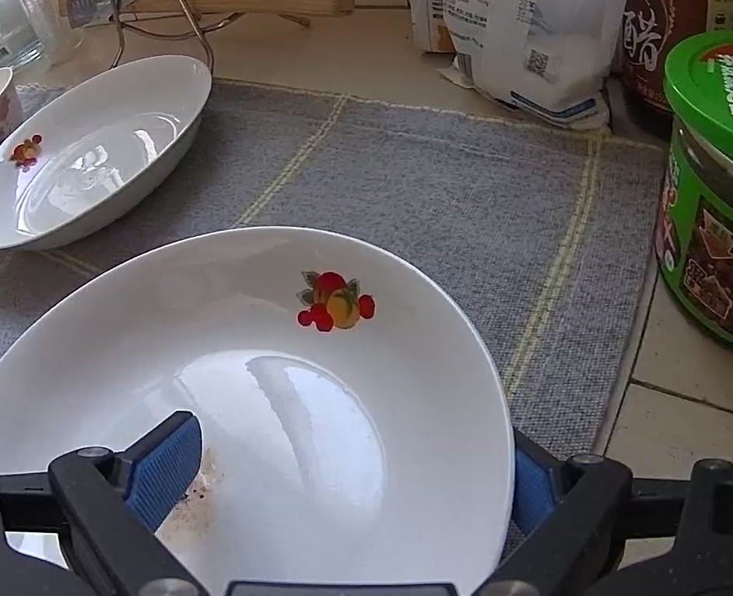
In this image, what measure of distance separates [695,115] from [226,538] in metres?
0.174

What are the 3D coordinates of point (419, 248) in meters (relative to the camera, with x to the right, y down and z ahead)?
(0.022, -0.020, 0.233)

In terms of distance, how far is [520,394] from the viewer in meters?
0.182

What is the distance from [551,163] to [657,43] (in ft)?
0.246

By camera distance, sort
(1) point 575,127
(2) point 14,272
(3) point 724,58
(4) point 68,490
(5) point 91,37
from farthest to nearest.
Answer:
(5) point 91,37 → (2) point 14,272 → (1) point 575,127 → (3) point 724,58 → (4) point 68,490

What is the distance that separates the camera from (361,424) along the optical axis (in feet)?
0.506

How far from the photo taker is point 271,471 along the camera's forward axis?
0.502ft

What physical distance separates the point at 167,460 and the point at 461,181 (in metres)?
0.186

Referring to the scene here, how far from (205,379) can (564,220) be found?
15.3 cm

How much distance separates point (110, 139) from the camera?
0.348 m

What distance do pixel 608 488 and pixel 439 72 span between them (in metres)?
0.286

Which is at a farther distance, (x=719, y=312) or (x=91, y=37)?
(x=91, y=37)

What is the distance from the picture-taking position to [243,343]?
17.5 cm

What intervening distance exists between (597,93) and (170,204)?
0.222 meters

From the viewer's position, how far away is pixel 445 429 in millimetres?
135

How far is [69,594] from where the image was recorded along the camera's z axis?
52 mm

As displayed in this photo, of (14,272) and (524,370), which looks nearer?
(524,370)

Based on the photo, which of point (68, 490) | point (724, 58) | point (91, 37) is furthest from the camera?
point (91, 37)

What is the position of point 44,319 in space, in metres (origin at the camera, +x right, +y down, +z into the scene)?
(-0.104, 0.007, 0.167)

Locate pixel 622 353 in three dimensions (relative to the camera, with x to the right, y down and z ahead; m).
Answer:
(0.088, 0.019, 0.184)

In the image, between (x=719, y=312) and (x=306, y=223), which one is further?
(x=306, y=223)

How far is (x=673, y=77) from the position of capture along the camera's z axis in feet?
0.496

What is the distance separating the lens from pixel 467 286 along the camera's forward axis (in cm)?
21.5
